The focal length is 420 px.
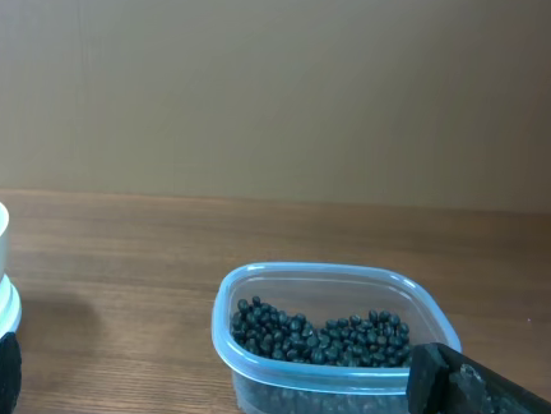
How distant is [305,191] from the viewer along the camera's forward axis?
2.109 ft

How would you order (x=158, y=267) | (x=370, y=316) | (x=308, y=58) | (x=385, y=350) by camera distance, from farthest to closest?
1. (x=308, y=58)
2. (x=158, y=267)
3. (x=370, y=316)
4. (x=385, y=350)

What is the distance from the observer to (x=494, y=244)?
1.899 ft

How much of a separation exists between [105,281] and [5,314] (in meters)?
0.109

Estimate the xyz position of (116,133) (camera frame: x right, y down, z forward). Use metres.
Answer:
(-0.232, -0.107, 0.579)

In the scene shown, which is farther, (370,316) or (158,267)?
(158,267)

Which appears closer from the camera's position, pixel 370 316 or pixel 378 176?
pixel 370 316

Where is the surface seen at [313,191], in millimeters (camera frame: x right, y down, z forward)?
(55, -24, 644)

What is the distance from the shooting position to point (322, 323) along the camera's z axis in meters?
0.359

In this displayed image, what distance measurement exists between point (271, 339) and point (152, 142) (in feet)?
1.242

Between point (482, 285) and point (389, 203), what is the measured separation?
0.675 feet

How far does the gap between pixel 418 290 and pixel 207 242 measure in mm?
266

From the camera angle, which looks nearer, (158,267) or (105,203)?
(158,267)

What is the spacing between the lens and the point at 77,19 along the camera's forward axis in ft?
1.673

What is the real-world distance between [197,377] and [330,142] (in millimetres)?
396

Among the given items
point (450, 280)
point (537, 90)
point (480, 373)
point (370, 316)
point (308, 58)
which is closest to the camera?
point (480, 373)

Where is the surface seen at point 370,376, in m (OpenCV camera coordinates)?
(0.054, 0.098, 0.246)

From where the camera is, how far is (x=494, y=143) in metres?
0.632

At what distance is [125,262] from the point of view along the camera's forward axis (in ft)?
1.476

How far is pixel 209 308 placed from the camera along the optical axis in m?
0.396

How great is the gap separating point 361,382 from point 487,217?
49.2 centimetres

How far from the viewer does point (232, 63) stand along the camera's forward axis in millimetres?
552

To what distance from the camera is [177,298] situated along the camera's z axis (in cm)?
40.5
